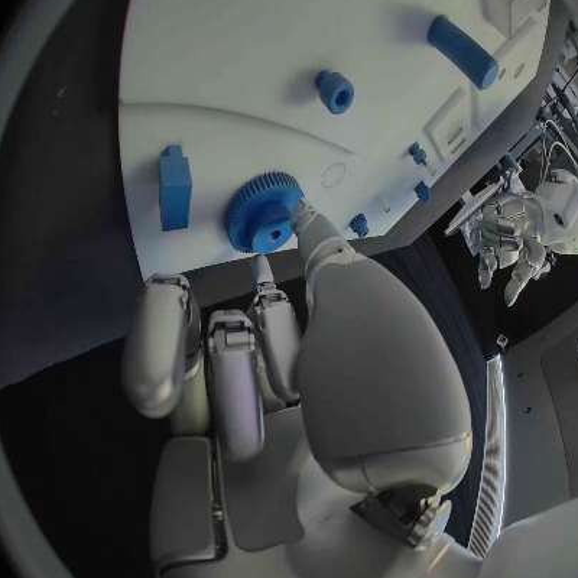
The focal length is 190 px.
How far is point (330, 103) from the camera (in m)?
0.064
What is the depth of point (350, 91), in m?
0.062
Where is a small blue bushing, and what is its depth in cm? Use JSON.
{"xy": [335, 93], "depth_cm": 6.1}
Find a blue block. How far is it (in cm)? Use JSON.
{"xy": [175, 172], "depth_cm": 5.9}
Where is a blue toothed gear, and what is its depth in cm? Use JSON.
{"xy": [256, 220], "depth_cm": 11.5}
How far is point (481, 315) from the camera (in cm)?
200.1
